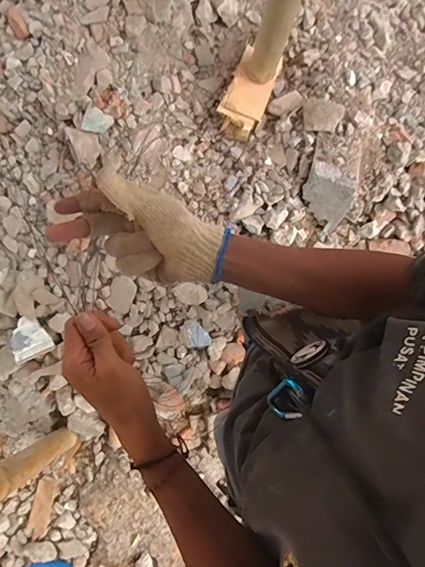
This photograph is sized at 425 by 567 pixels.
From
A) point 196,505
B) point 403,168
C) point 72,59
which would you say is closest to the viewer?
point 196,505

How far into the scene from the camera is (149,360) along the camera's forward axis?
126.2cm

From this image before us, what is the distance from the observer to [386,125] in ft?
3.743

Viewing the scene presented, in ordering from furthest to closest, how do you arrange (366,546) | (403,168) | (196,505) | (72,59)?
1. (403,168)
2. (72,59)
3. (196,505)
4. (366,546)

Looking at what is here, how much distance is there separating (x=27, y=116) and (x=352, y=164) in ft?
2.863

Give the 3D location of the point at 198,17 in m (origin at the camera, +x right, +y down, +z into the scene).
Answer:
(-0.041, -0.759, 1.188)

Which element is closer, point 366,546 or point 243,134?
point 366,546

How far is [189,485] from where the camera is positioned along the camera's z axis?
39.5cm

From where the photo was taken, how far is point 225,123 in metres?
1.122

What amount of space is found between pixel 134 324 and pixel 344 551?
1.055m

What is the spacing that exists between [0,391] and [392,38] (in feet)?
5.096

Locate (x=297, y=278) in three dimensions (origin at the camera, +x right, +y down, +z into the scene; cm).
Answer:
(8.4, -0.5, 40.8)

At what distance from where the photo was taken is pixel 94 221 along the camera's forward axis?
0.416 meters

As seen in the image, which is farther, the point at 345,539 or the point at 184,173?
the point at 184,173

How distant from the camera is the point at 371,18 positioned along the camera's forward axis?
114.6cm

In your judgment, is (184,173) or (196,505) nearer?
(196,505)

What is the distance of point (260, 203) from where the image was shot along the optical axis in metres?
1.131

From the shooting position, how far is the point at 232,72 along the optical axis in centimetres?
117.7

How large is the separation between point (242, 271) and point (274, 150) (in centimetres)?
81.6

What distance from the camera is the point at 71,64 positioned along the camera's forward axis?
107.8cm

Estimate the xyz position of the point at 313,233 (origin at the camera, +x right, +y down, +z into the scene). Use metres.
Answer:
(0.305, -0.152, 1.260)

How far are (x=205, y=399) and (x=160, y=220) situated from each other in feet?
3.367

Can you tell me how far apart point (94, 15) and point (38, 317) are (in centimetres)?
82.5
